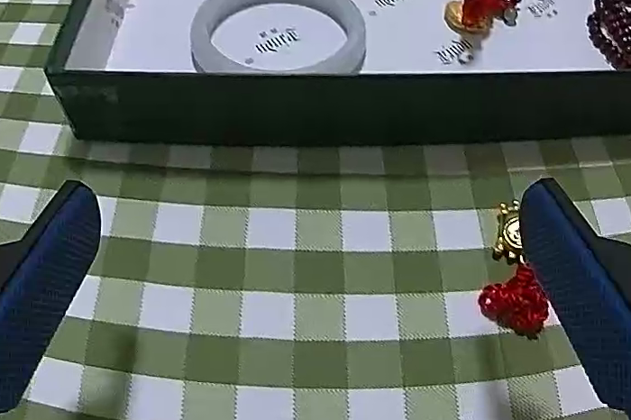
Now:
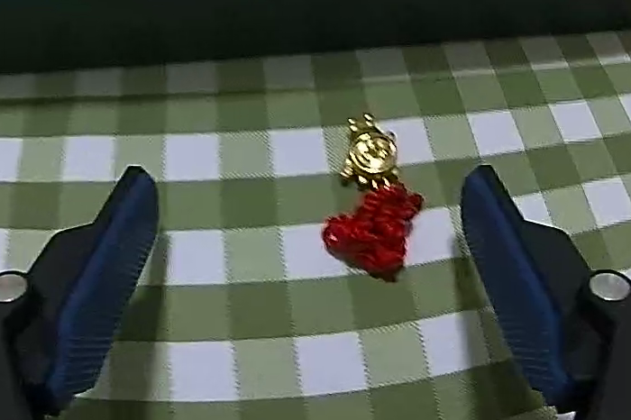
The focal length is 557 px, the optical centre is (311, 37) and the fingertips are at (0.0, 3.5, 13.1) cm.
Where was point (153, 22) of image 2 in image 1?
[331, 112]
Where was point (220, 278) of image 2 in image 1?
[394, 335]
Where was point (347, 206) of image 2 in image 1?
[500, 276]
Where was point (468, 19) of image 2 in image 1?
[591, 119]
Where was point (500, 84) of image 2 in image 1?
[617, 174]
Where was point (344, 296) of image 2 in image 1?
[496, 351]
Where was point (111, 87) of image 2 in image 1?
[287, 165]
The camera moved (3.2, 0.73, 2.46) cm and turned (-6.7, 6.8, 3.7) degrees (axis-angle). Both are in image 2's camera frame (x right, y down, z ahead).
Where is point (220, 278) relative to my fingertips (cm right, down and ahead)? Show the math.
Same point in image 1: (394, 335)
Lens distortion: too large to triangulate
Depth by eye ≈ 12.1 cm
Right of the camera ≈ -2.1 cm
Down from the camera ≈ 5.7 cm
Offset = (right, down, depth) − fingertips = (-2.1, 5.7, 12.1) − (0.0, 3.5, 13.1) = (-2.1, 2.2, -1.0) cm
Is that point where the fingertips would close? no
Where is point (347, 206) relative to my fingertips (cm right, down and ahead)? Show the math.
Same point in image 1: (500, 276)
Lens distortion: too large to triangulate
Depth by eye ≈ 13.7 cm
Right of the camera = (x − centre x) × depth ÷ focal length = (347 − 311) × 13.7 ÷ 557 = 0.9 cm
Down from the camera = (y − centre y) × depth ÷ focal length = (206 − 37) × 13.7 ÷ 557 = 4.2 cm
Offset = (right, down, depth) − fingertips = (0.9, 4.2, 13.7) − (0.0, 3.5, 13.1) = (0.9, 0.7, 0.6) cm
Is that point where the fingertips would close? yes
